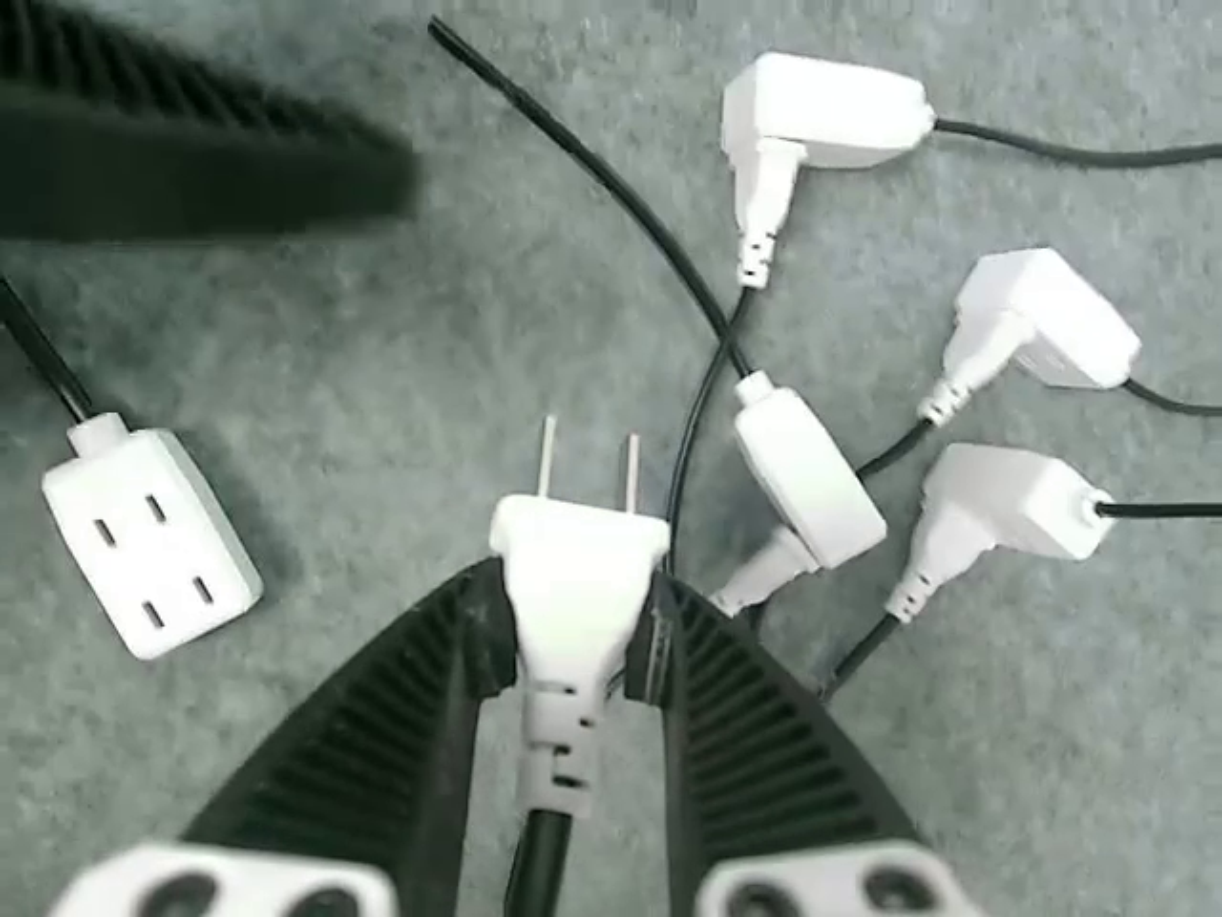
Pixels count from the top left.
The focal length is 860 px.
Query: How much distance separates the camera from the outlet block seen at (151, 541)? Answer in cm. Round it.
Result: 20 centimetres
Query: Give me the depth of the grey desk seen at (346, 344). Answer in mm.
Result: 228 millimetres
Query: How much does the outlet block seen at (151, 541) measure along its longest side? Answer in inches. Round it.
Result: 2 inches
